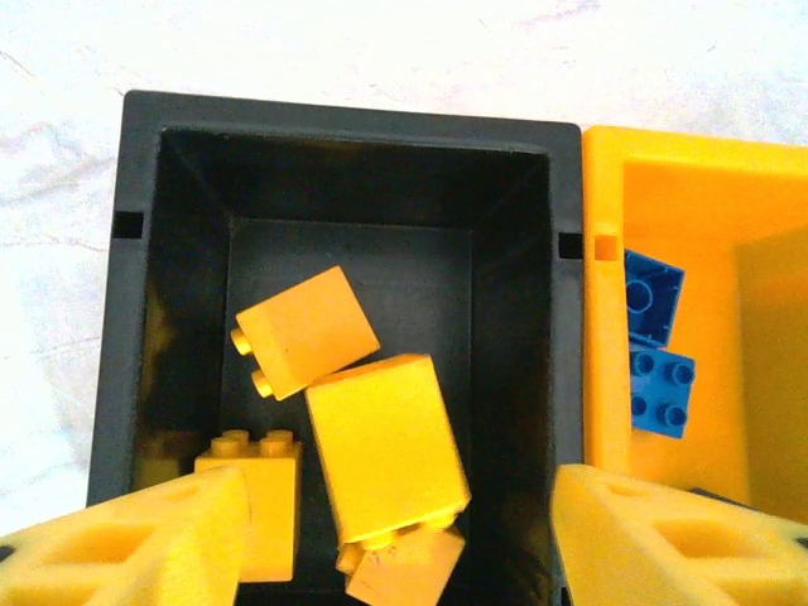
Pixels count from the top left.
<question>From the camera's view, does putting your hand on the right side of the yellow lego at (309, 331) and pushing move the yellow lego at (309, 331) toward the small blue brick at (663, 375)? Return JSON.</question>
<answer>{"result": "no"}</answer>
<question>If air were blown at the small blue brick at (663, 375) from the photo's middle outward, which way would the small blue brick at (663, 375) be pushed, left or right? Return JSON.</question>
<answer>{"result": "right"}</answer>
